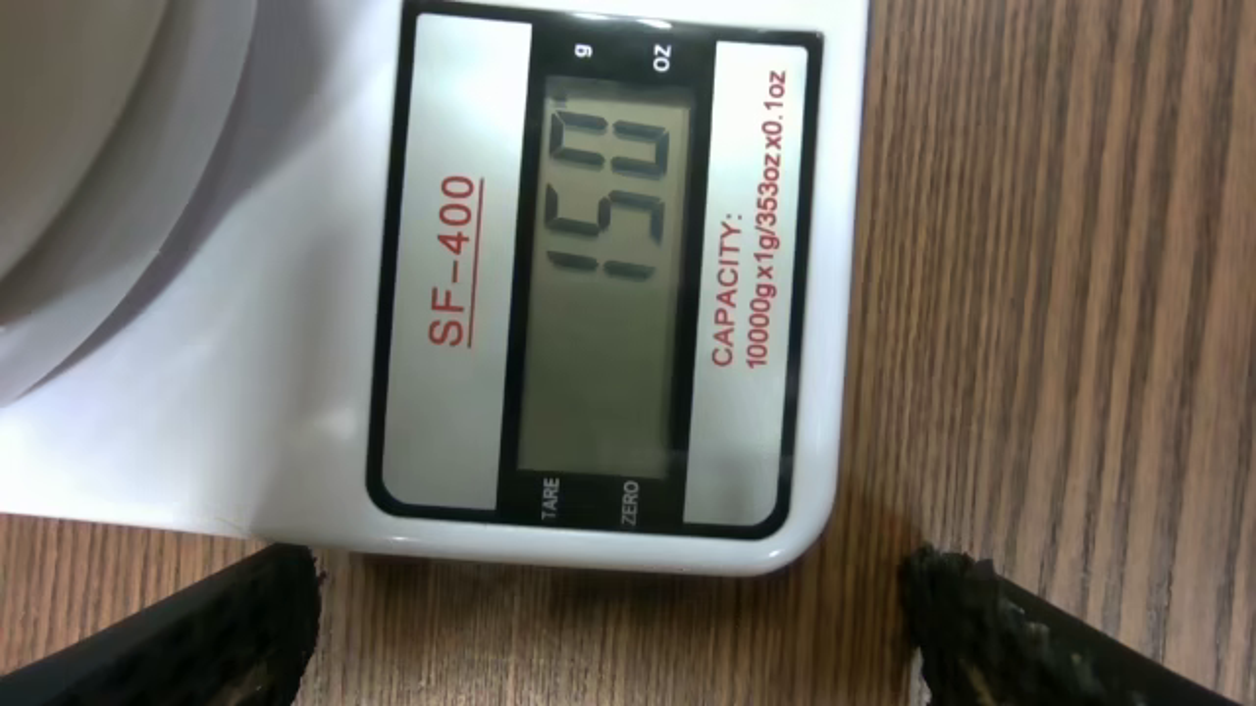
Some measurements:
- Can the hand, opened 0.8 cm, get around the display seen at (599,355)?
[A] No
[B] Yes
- A
